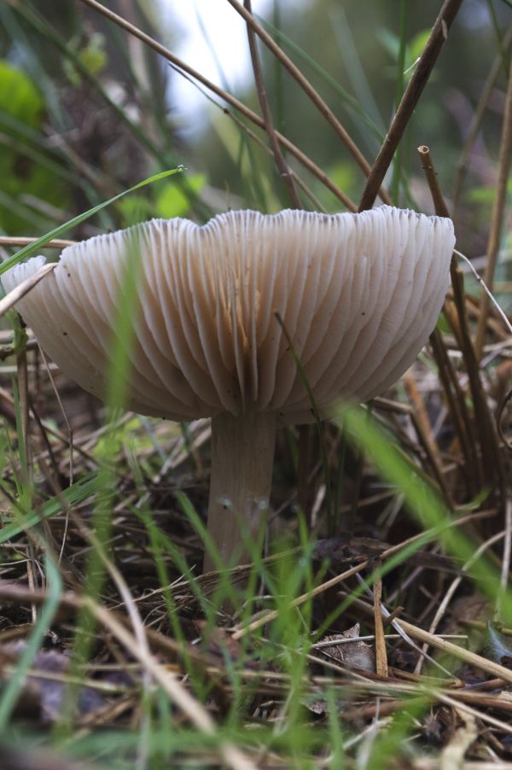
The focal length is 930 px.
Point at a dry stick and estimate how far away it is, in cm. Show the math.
Position in the image: (467, 347)
Endpoints: (423, 145), (503, 496)
Span in pixels = √((503 - 423)² + (496 - 145)²) = 360 px
Real span ≈ 6.8 cm
Distance = focal length × real span / span in pixels = 930 × 6.8 / 360 = 17.6 cm
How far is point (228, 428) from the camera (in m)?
0.169
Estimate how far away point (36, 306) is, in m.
0.150
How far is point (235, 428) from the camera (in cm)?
16.9
